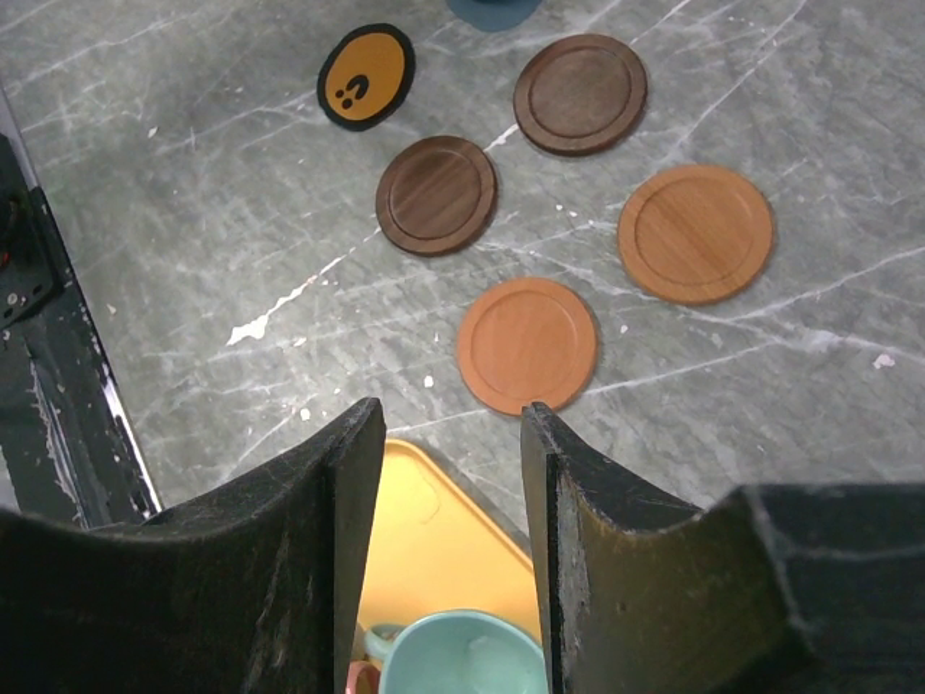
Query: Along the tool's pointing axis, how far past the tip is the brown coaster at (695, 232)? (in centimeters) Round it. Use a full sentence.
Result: Projected onto the approach axis, the distance from the fingertips to the brown coaster at (695, 232) comes to 19 cm.
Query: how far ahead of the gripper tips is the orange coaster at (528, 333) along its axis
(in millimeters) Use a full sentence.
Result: The along-axis distance from the fingertips to the orange coaster at (528, 333) works out to 154 mm.
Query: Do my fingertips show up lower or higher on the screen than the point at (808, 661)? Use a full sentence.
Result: The fingertips are higher in the image.
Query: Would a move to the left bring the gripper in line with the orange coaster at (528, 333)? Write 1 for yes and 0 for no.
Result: 0
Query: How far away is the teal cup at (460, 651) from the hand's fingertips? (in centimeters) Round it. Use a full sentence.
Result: The teal cup at (460, 651) sits 24 cm from the gripper's fingertips.
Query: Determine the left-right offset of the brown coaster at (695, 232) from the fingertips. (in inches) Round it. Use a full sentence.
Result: The horizontal offset in the image from the tool tip to the brown coaster at (695, 232) is 5 in right.
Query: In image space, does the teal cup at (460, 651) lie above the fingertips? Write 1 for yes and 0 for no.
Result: 0.
